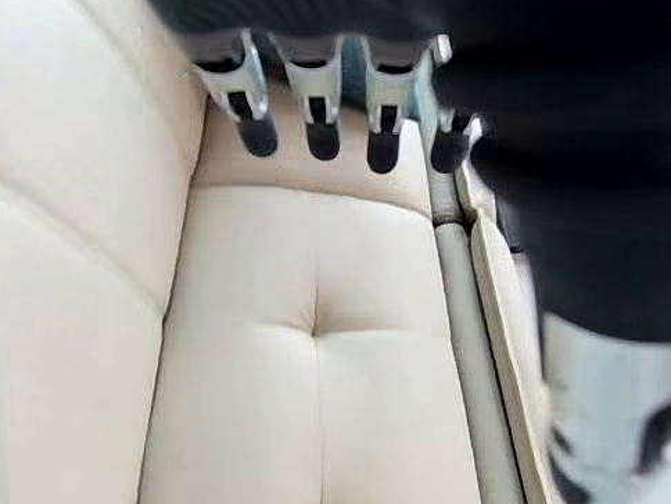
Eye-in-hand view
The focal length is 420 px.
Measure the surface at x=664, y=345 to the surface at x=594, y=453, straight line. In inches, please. About 1.6 in
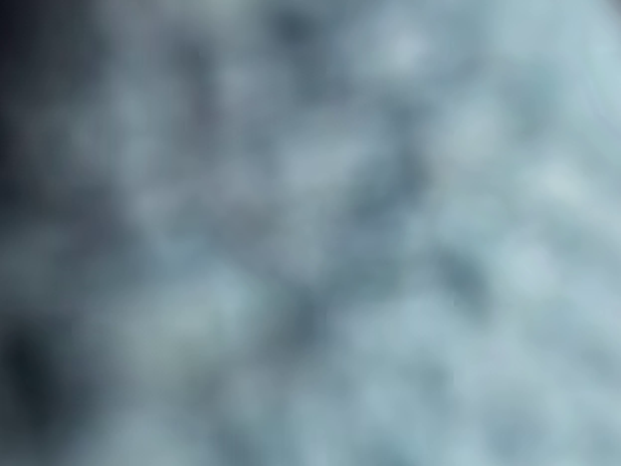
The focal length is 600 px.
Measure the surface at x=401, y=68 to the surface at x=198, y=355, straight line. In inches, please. About 2.1 in
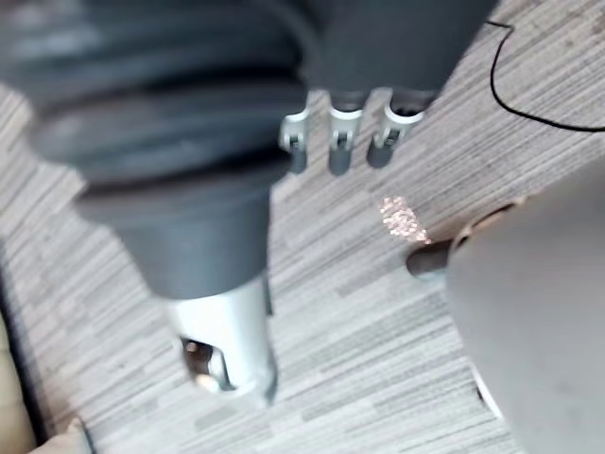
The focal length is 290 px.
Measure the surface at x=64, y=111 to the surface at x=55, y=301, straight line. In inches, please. About 46.5 in
